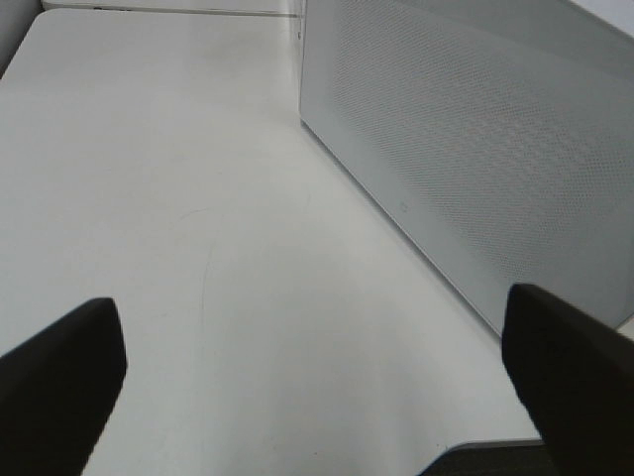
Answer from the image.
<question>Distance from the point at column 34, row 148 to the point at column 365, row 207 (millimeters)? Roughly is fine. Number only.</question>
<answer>340</answer>
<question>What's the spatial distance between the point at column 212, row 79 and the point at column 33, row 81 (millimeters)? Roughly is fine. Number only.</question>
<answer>203</answer>
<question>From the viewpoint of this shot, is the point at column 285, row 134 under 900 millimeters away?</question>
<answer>yes</answer>
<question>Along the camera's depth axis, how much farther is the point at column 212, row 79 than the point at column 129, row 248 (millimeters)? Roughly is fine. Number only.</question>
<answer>168</answer>
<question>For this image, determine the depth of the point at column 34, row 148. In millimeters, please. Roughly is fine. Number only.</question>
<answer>500</answer>
